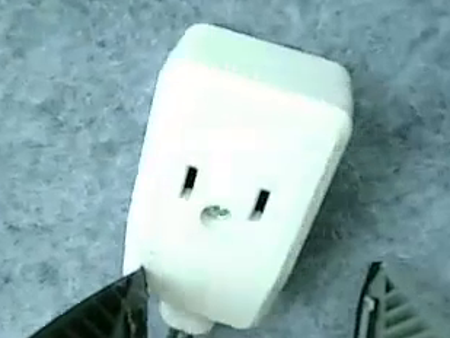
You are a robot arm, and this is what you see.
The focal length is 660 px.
Width-wise, the white plug near column 251, row 117 comes in at 3.1 cm.
